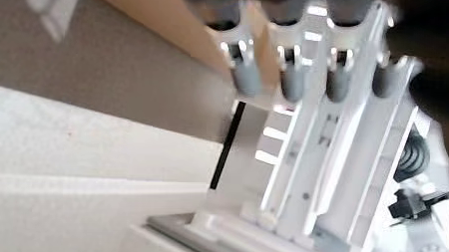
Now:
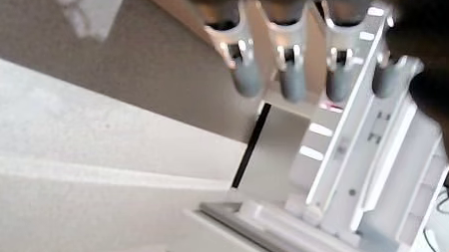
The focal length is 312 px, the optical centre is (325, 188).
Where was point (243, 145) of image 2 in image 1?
[219, 146]
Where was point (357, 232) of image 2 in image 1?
[313, 236]
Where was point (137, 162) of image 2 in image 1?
[105, 170]
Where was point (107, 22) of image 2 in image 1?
[60, 28]
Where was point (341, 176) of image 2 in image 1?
[293, 181]
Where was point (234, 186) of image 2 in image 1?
[213, 188]
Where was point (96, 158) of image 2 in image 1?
[60, 169]
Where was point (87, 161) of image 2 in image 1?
[50, 172]
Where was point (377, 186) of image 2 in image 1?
[329, 189]
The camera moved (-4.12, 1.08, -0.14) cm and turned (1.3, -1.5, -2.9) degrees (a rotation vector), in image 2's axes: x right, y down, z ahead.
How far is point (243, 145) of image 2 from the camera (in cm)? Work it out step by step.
Same point in image 1: (219, 146)
Lens distortion: small
Corrected for the turn = (219, 146) rotated by (-1.3, 1.5, 2.9) degrees = (230, 148)
Disparity in x = 230 - 243 = -13 px
Pixels from centre = 230 - 325 = -95 px
Depth = (focal length * move right - pixels from centre * move ahead) / disparity = (312 * (-4.12) - (-95) * (-0.14)) / (-13) = (-1285.44 - 13.3) / (-13) = -1298.74 / (-13) = 99.9 cm
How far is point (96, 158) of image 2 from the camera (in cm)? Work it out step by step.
Same point in image 1: (60, 169)
Lens distortion: small
Corrected for the turn = (60, 169) rotated by (-1.3, 1.5, 2.9) degrees = (75, 164)
Disparity in x = 75 - 96 = -21 px
Pixels from centre = 75 - 325 = -250 px
Depth = (focal length * move right - pixels from centre * move ahead) / disparity = (312 * (-4.12) - (-250) * (-0.14)) / (-21) = (-1285.44 - 35) / (-21) = -1320.44 / (-21) = 62.9 cm
